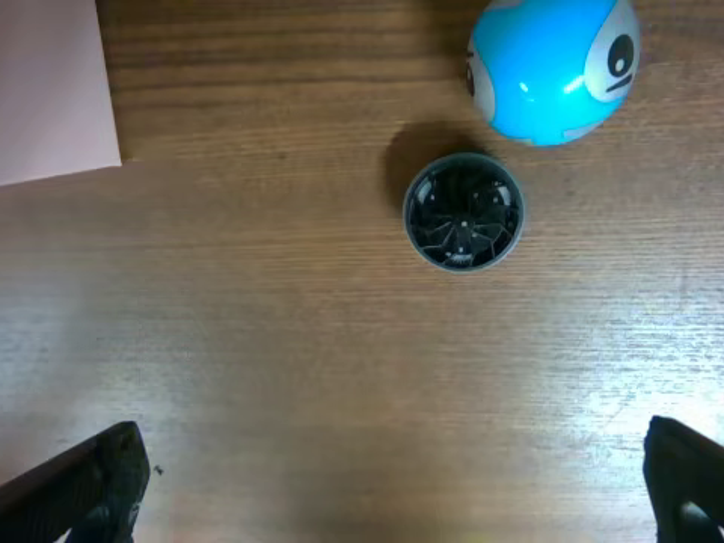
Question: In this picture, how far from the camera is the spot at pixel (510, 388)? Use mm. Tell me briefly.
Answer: The range from the camera to the spot at pixel (510, 388) is 258mm.

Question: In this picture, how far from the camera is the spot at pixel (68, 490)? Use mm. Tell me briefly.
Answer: The range from the camera to the spot at pixel (68, 490) is 77mm.

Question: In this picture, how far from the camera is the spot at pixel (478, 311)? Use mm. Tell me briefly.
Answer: The range from the camera to the spot at pixel (478, 311) is 247mm.

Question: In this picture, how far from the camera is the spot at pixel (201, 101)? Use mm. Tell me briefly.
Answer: The range from the camera to the spot at pixel (201, 101) is 235mm.

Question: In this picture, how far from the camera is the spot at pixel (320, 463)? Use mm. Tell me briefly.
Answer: The range from the camera to the spot at pixel (320, 463) is 292mm.

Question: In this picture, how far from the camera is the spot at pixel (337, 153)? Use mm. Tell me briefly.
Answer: The range from the camera to the spot at pixel (337, 153) is 233mm.

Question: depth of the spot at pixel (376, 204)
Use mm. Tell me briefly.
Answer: The spot at pixel (376, 204) appears at a camera distance of 238mm.

